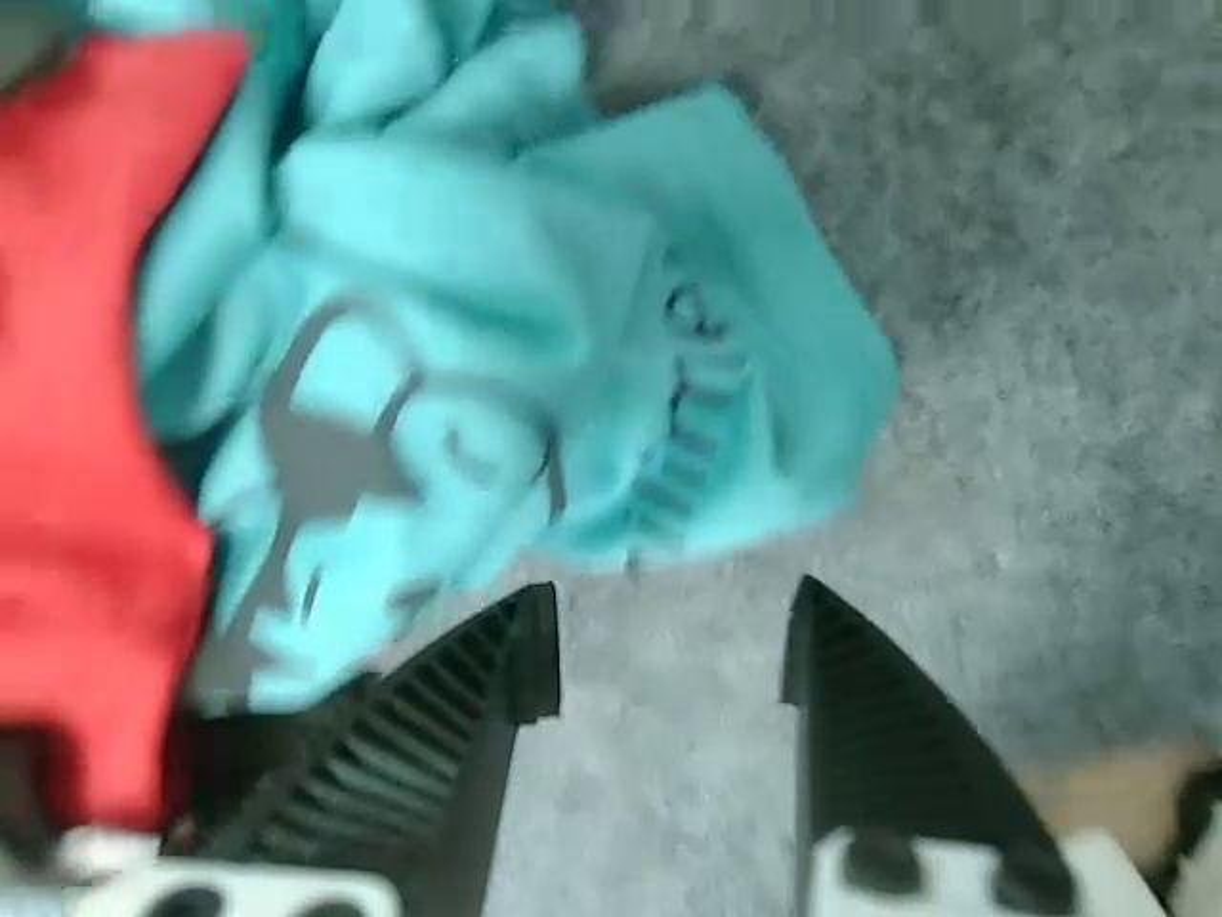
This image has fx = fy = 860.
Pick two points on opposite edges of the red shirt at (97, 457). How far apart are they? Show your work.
Real span ≈ 13.3 cm
Edge pixels: (72, 826), (127, 39)
Span in the image = √((127 - 72)² + (826 - 39)²) = 789 px
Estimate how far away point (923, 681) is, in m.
0.104
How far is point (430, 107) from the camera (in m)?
0.129
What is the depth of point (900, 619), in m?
0.186
